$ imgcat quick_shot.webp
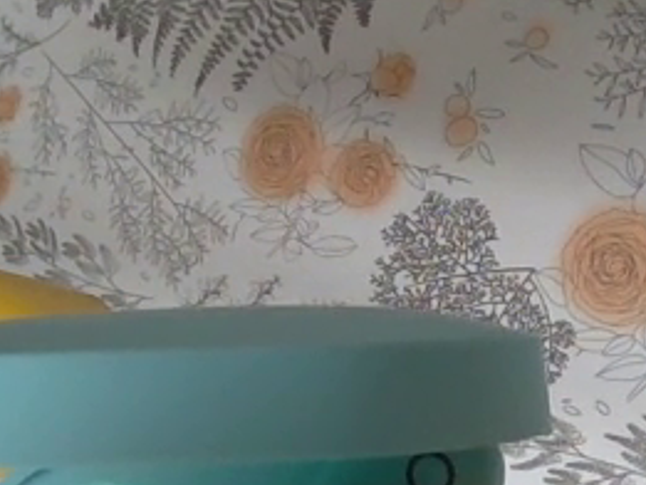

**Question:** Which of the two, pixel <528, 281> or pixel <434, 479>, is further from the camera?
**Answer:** Pixel <528, 281>.

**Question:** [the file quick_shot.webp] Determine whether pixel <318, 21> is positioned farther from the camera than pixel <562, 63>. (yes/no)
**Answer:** Yes.

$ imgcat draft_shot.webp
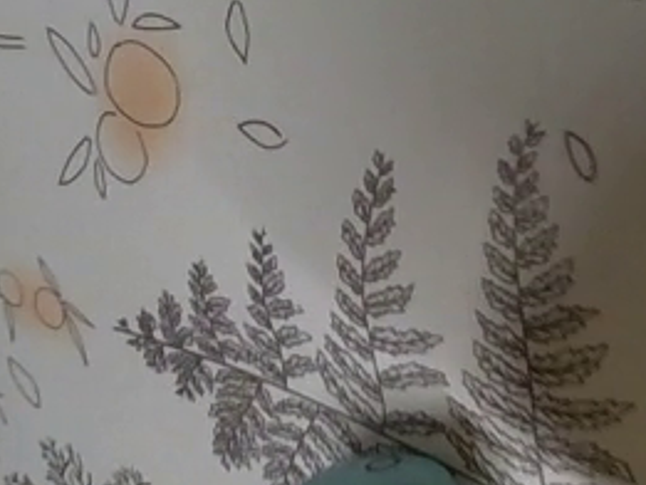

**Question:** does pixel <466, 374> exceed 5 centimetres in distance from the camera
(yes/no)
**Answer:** Yes.

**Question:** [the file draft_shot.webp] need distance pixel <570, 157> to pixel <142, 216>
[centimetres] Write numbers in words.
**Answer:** Six centimetres.

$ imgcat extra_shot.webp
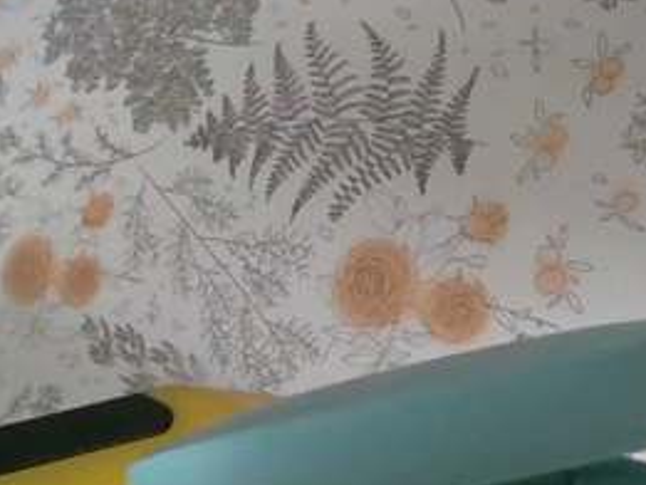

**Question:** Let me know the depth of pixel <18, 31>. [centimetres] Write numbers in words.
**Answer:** Sixty centimetres.

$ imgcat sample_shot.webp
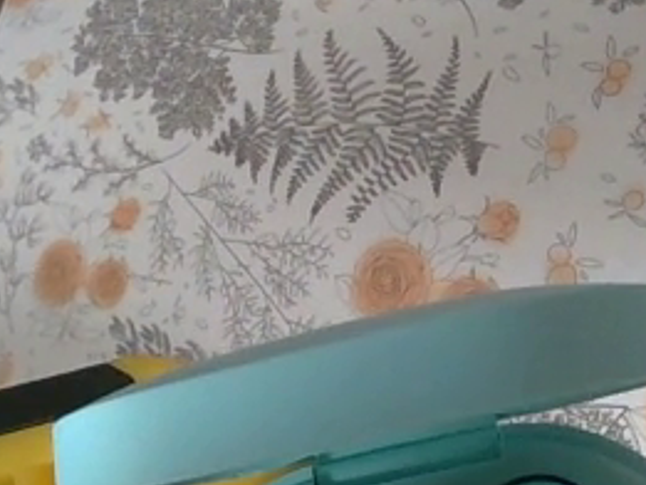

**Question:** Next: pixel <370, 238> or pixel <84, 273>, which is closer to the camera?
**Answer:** Pixel <370, 238>.

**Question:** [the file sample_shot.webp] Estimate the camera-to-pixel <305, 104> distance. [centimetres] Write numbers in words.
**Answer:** Fifty centimetres.

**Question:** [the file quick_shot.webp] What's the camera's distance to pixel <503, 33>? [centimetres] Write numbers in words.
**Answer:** Thirty-six centimetres.

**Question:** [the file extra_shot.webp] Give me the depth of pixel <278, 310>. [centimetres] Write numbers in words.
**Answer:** Forty-five centimetres.

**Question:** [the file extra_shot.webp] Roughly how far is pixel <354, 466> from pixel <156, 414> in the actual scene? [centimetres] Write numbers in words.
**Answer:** Five centimetres.

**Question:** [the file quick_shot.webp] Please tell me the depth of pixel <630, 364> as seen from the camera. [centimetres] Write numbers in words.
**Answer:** Thirty-one centimetres.

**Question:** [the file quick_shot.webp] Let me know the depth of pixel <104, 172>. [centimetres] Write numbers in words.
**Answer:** Forty-five centimetres.

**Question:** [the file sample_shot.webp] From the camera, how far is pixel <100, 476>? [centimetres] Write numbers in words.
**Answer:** Eight centimetres.

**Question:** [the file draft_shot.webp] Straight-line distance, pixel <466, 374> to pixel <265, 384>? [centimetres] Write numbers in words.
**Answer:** Three centimetres.

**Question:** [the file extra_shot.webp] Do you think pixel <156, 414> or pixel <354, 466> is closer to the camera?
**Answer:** Pixel <354, 466>.

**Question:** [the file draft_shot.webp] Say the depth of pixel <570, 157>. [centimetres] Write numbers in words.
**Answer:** Ten centimetres.

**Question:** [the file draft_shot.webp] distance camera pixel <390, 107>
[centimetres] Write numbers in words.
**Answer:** Eleven centimetres.

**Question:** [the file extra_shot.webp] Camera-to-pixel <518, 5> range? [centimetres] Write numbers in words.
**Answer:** Forty-three centimetres.

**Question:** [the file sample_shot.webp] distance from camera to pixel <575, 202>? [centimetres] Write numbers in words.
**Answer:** Forty-one centimetres.

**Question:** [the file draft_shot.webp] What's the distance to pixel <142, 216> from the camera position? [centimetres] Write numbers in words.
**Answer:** Thirteen centimetres.

